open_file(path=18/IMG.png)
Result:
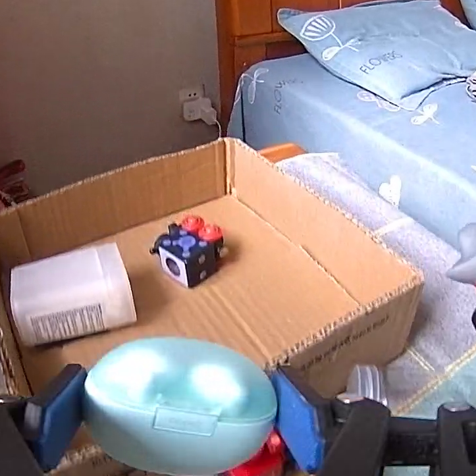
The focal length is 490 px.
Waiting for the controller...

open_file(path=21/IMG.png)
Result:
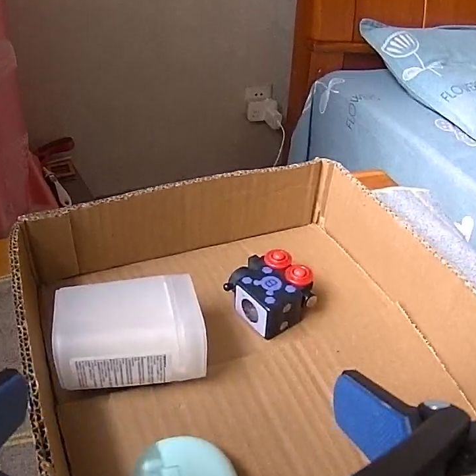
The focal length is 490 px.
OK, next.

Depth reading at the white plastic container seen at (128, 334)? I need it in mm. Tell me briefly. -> Looks like 260 mm.
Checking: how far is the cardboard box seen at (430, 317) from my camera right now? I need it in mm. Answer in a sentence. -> It's 295 mm away.
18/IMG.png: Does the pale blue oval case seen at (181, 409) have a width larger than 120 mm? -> No
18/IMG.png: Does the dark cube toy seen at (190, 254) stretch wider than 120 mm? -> No
